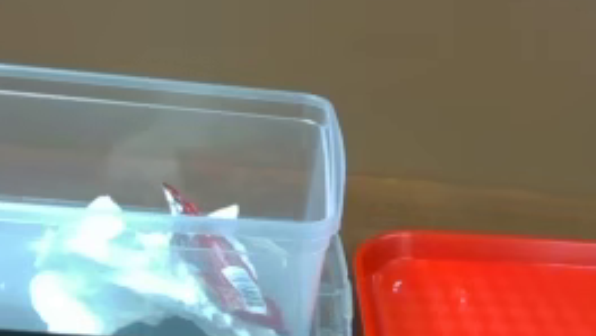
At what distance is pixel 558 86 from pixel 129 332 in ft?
1.36

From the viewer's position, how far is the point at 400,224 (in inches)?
21.52

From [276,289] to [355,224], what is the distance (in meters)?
0.22

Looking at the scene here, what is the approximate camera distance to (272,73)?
597 mm

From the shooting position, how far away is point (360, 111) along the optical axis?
1.988 feet

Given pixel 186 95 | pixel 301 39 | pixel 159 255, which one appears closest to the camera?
pixel 159 255

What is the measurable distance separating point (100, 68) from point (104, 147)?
0.446 ft

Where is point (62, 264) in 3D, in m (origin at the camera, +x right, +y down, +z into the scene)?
(-0.101, 0.043, 0.325)

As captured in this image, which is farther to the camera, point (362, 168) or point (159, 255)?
point (362, 168)

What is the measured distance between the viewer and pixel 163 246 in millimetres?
313

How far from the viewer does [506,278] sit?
1.574 feet

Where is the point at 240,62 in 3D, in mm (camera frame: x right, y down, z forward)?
(-43, -81, 594)

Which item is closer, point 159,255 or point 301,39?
point 159,255

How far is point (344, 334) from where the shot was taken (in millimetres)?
399

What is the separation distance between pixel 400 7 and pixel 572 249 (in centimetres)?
22.5

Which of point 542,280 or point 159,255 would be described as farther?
point 542,280

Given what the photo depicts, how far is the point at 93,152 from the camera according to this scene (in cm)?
48.4

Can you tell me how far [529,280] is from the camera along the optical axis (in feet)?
1.57

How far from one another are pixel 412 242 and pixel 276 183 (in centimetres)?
10.1

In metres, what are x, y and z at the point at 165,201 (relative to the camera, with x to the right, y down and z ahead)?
(-0.086, 0.023, 0.496)

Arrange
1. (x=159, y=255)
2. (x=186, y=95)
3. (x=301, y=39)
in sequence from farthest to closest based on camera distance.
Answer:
(x=301, y=39) > (x=186, y=95) > (x=159, y=255)

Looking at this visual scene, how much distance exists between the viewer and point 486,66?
1.938 ft

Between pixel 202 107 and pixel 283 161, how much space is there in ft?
0.20
